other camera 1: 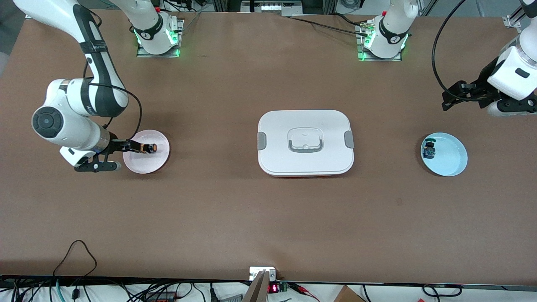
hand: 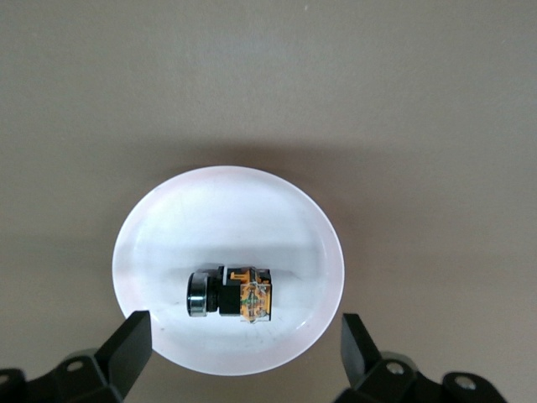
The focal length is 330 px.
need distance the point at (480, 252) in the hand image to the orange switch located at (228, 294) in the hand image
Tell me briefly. 21.8 cm or so.
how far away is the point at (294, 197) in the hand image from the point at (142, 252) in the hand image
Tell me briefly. roughly 13.2 cm
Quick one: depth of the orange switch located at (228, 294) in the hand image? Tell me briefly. About 25.1 cm.
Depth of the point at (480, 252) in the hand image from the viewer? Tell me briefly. 28.0 cm or so.
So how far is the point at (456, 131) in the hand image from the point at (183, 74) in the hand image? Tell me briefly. I get 21.3 cm.
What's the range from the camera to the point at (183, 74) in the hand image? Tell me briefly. Around 23.7 cm.
